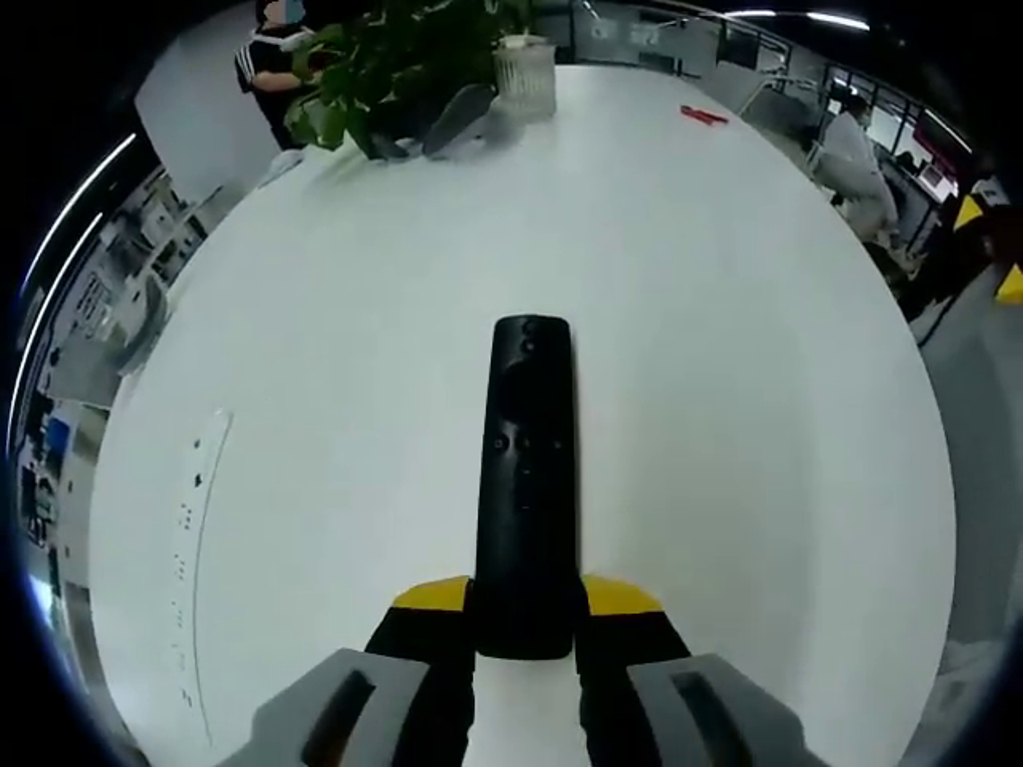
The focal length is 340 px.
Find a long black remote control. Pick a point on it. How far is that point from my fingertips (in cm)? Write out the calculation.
Where the fingertips would meet: pixel (522, 540), depth ≈ 12.4 cm
Long black remote control: pixel (528, 587), depth ≈ 10.4 cm
Forward = object depth - fingertip depth = 10.4 - 12.4 = -2.0 cm
Right of the fingertips ≈ 0.2 cm
Down from the fingertips ≈ 0.9 cm
Distance = √(forward² + right² + down²) = √((-2.0)² + 0.2² + 0.9²) = 2.2 cm
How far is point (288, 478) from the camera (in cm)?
15.8
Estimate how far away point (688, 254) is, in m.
0.20
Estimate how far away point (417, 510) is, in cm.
14.5
